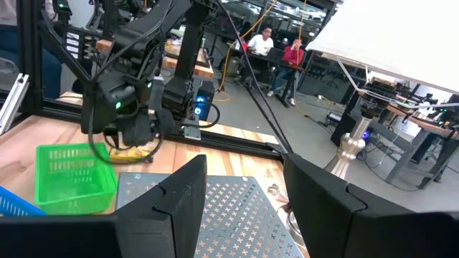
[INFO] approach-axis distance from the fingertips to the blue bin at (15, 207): 156 mm
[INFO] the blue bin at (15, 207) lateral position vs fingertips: Left 294 mm
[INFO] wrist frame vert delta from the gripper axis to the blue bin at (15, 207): Down 153 mm
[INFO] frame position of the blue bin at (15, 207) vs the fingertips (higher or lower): Lower
